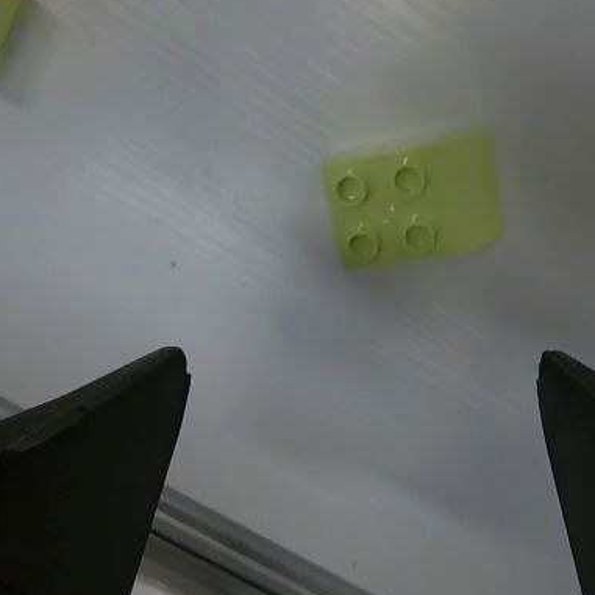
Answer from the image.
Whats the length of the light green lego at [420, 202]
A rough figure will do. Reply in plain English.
The real-world length of the light green lego at [420, 202] comes to approximately 50 millimeters.
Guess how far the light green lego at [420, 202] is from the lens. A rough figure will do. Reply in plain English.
The picture puts the light green lego at [420, 202] at a depth of 175 millimeters.
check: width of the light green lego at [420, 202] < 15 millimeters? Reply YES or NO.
NO
